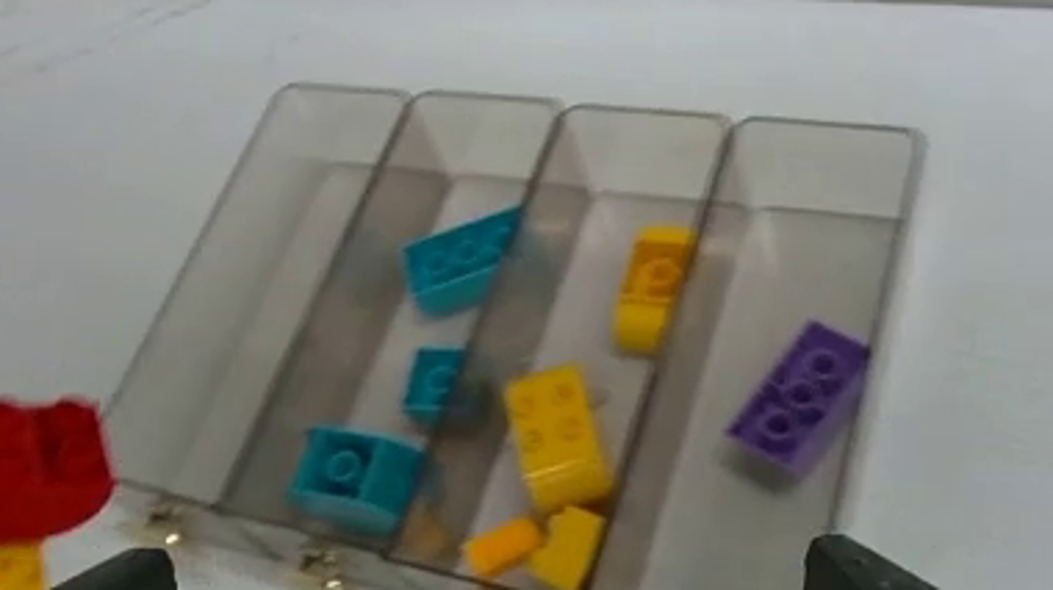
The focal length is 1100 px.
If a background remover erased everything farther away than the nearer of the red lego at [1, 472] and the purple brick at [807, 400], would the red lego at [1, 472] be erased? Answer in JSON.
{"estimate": "no"}
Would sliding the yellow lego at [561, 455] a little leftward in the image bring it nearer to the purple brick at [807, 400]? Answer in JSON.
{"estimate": "no"}
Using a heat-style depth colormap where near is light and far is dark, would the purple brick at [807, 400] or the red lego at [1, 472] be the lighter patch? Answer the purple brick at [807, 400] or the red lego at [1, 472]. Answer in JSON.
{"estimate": "the red lego"}
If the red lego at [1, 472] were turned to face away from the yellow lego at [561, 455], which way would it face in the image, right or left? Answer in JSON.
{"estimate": "left"}
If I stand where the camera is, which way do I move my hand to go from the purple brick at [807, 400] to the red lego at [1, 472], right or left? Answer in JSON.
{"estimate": "left"}
